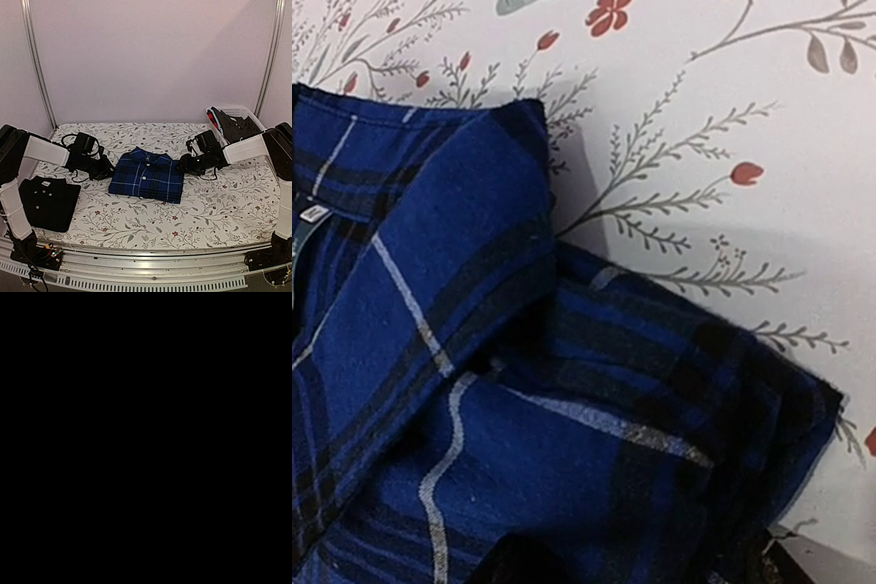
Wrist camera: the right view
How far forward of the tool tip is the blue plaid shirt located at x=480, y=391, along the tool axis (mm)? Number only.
17
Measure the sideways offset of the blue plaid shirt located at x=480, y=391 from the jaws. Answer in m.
left by 0.031
